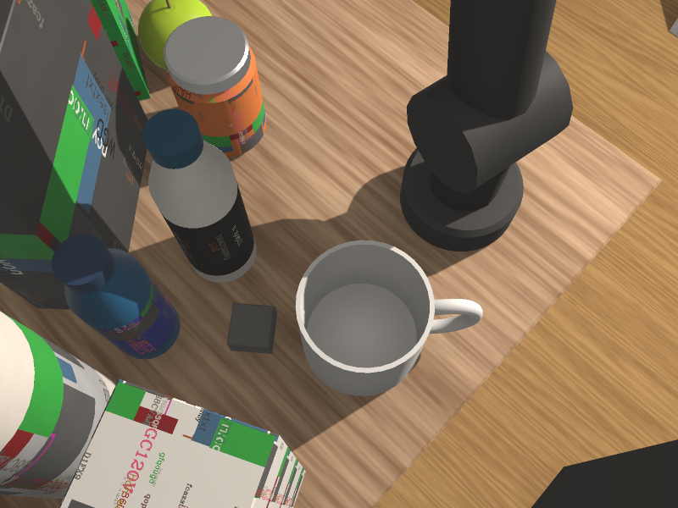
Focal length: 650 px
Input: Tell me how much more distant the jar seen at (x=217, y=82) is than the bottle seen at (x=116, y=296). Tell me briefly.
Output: 6.9cm.
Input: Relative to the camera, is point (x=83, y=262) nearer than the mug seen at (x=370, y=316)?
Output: Yes.
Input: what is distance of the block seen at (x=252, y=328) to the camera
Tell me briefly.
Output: I'd say 45.7cm.
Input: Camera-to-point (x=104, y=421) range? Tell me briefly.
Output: Around 25.2cm.
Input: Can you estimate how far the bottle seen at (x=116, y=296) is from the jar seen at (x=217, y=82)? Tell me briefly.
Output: The distance is about 16.4cm.
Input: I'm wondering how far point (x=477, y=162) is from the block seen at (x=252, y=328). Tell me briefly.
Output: Close to 19.4cm.
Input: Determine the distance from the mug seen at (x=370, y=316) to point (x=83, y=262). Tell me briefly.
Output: I get 20.8cm.
